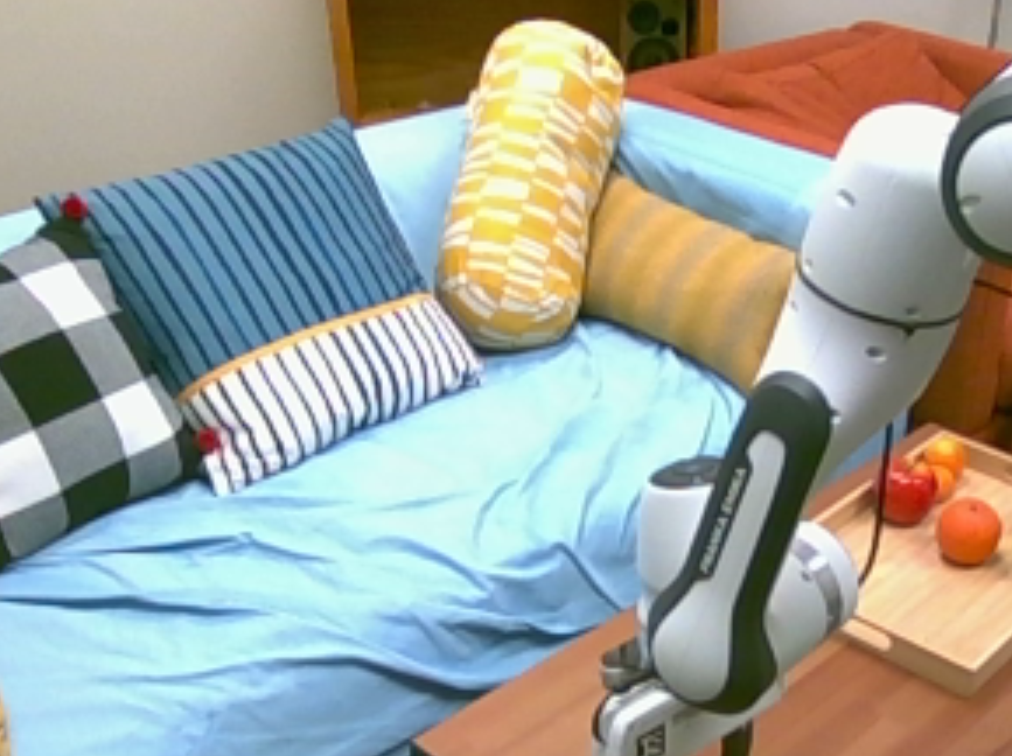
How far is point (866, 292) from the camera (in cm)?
85.6
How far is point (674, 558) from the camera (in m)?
1.04
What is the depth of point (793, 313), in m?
0.89
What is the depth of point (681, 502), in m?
1.03
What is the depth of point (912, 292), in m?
0.85
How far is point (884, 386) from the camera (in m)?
0.88
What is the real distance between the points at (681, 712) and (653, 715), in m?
0.04
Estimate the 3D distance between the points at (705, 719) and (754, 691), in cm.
20.1
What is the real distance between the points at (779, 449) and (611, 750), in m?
0.32
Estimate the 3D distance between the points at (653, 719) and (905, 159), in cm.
48.2
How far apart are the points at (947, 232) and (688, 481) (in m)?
0.29
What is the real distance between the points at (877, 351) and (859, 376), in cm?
1.9
